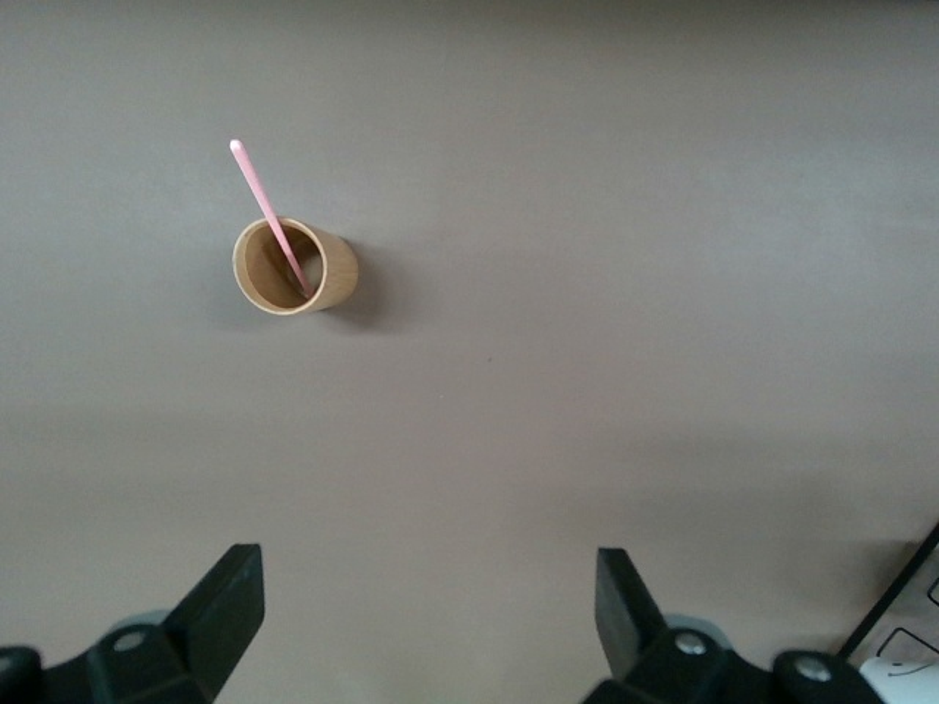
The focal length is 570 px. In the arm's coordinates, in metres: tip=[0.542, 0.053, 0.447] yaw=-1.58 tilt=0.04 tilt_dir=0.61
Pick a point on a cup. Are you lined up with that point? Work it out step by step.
Cup: at (269, 285)
Going straight down, the gripper lands at: (469, 375)
Gap right in the image ~ -0.182 m
Gap up in the image ~ 0.095 m
Image right, in the arm's axes = (cos(yaw), sin(yaw)) = (cos(-1.58), sin(-1.58)) = (-0.009, -1.000)
Image up, in the arm's axes = (-sin(yaw), cos(yaw)) = (1.000, -0.009)
Move = gap right * image right + gap up * image up = -0.182 * (-0.009, -1.000) + 0.095 * (1.000, -0.009) = (0.097, 0.181) m
Goal = tip + move = (0.542, 0.053) + (0.097, 0.181) = (0.639, 0.234) m
Distance to move = sqrt(0.097**2 + 0.181**2) = 0.205 m
Lined up (within 0.02 m)? 0.205 >= 0.02, so no
